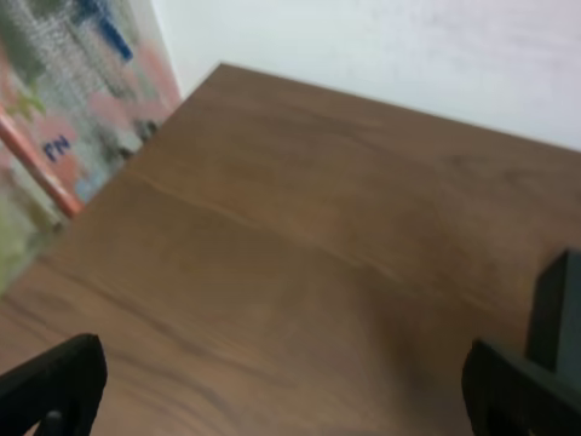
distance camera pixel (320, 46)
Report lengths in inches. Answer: 30.1 in from the camera.
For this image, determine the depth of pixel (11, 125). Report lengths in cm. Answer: It's roughly 72.5 cm from the lens.
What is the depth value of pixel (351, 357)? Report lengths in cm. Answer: Close to 48.2 cm.
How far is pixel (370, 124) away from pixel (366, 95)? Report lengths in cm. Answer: approx 10.0 cm
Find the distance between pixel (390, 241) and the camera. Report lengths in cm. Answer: Roughly 57.4 cm from the viewpoint.
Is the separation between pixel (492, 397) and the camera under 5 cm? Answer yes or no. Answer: No.
